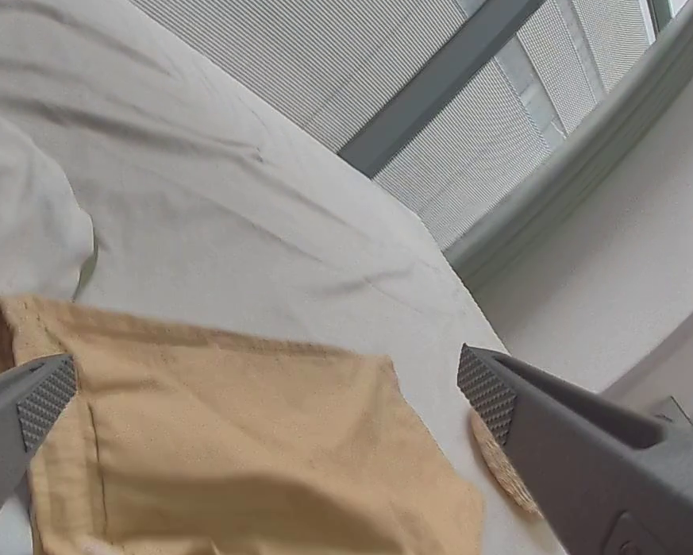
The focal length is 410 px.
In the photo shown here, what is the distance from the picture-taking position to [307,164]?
3.050 feet

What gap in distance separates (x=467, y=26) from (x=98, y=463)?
159.6cm

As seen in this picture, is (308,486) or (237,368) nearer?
(308,486)

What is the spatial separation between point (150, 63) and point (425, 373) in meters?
0.68

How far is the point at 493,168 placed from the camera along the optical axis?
5.702ft

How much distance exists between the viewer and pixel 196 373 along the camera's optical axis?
0.985ft

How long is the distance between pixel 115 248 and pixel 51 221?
76mm

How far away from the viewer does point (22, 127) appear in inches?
10.35

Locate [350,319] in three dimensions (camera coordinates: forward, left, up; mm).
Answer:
(568, -6, -56)

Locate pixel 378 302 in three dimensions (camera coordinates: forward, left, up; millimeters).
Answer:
(695, -52, -40)

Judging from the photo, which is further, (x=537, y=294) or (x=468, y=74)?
(x=537, y=294)

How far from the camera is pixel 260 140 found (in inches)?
30.51

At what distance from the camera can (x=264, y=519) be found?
209 millimetres

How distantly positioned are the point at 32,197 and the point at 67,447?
0.16 m

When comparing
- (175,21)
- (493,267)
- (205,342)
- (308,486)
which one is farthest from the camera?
(493,267)

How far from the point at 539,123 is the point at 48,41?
181.7 centimetres

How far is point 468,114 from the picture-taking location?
1.48 metres

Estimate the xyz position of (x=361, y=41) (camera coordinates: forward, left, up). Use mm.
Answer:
(1193, -74, 749)

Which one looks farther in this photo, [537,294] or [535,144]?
[537,294]

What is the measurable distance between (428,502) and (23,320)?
42.1cm

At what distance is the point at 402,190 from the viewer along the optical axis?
5.327 feet

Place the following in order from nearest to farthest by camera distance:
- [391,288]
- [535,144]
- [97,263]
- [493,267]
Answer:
[97,263] → [391,288] → [535,144] → [493,267]

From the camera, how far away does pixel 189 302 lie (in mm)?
340
